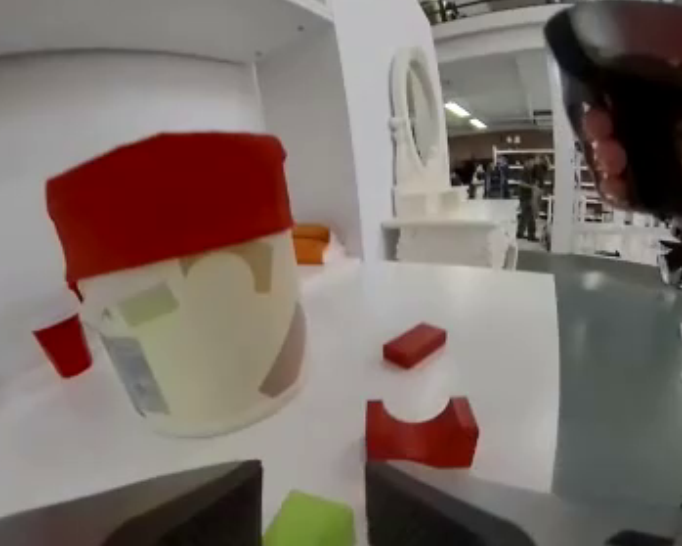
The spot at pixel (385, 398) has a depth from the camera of 20 centimeters.
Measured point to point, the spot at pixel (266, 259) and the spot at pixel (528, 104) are 554 centimeters apart.
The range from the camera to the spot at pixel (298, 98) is 57 centimeters.
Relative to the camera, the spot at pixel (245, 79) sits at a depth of 60 centimeters.
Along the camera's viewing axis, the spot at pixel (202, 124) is 53 centimeters out.
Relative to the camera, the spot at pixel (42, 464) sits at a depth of 12 centimeters.
